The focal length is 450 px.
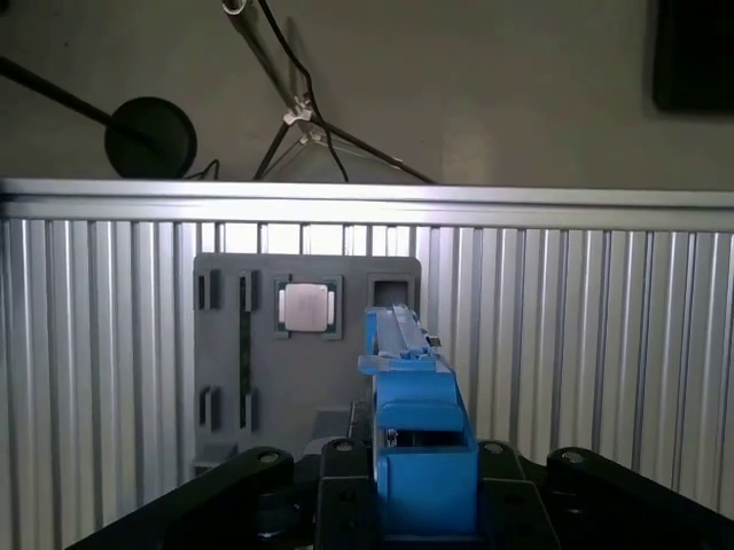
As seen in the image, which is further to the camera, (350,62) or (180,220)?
(350,62)

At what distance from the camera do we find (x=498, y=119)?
3.995 feet

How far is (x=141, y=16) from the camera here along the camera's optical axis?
1207 mm

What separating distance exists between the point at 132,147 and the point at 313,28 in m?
0.587

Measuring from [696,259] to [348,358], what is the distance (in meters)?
0.339

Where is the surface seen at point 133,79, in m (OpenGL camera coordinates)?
(-0.649, 0.546, -1.225)

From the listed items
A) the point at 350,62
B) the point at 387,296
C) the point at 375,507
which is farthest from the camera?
the point at 350,62

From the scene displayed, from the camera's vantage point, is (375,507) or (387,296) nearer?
(375,507)

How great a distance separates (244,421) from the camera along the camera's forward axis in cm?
40.1

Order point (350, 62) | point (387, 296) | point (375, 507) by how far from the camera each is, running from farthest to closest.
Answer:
point (350, 62), point (387, 296), point (375, 507)

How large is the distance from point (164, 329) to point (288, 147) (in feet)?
2.735

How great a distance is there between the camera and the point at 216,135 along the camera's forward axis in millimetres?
1233

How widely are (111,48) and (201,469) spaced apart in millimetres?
1281

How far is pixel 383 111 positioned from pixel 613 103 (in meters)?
0.629

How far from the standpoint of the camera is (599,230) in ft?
1.360

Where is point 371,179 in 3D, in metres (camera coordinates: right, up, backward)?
(0.005, 0.260, -1.190)

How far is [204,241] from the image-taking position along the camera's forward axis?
0.415 meters

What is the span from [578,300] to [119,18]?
54.50 inches

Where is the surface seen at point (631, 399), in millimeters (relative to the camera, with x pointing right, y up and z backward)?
(250, -116, -424)

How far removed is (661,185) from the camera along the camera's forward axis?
123.0 cm

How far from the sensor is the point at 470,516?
0.091 m

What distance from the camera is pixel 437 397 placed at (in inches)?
4.22

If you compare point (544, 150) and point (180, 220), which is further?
point (544, 150)
